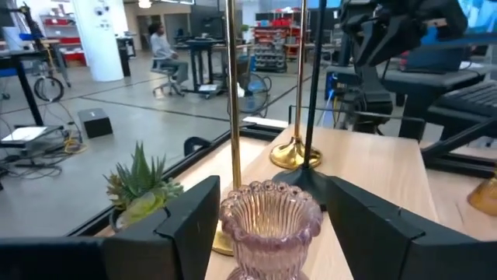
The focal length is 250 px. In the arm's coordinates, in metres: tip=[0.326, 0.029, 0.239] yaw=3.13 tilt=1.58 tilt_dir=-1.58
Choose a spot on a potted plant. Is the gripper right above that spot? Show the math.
Potted plant: at (140, 187)
Where the gripper would land: below the image
Offset right in the image ≈ -0.168 m
Offset up in the image ≈ 0.226 m
Image right, in the arm's axes = (cos(yaw), sin(yaw)) = (cos(3.13), sin(3.13)) = (-1.000, 0.012)
Image up, in the arm's axes = (-sin(yaw), cos(yaw)) = (-0.012, -1.000)
Move = offset right * image right + offset up * image up = -0.168 * (-1.000, 0.012) + 0.226 * (-0.012, -1.000) = (0.165, -0.228) m
New position = tip + move = (0.326, 0.029) + (0.165, -0.228) = (0.491, -0.199) m
Distance to move = sqrt(0.165^2 + (-0.228)^2) = 0.281 m
Lined up (within 0.02 m)? 0.281 >= 0.02, so no
